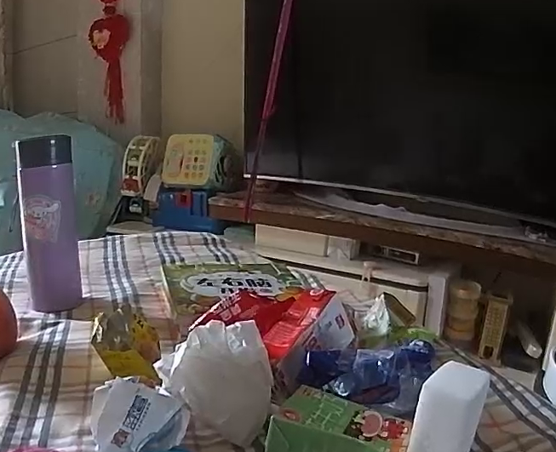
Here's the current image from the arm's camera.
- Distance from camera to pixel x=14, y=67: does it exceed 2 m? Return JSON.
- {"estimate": true}
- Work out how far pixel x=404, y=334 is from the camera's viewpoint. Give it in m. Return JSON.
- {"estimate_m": 0.51}
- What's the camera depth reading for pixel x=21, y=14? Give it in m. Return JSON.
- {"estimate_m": 2.58}
